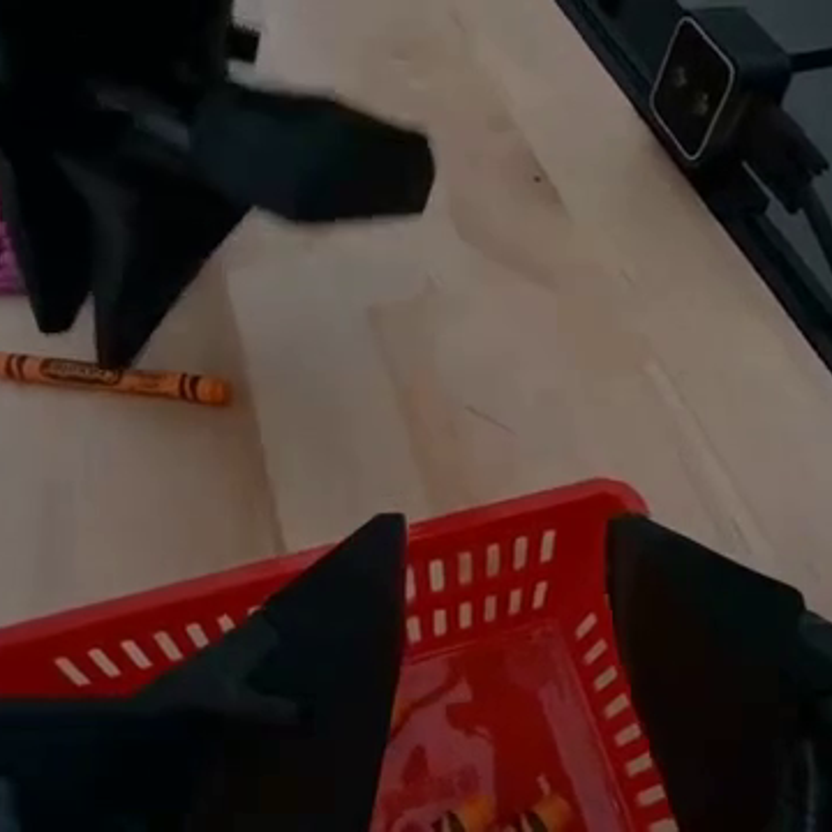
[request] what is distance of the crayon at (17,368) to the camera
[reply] 25.6 cm.
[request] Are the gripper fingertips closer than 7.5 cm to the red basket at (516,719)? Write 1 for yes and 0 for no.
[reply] 0
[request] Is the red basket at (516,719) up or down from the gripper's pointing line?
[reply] Down.
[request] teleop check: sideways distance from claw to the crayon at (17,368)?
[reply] 16.0 cm left.
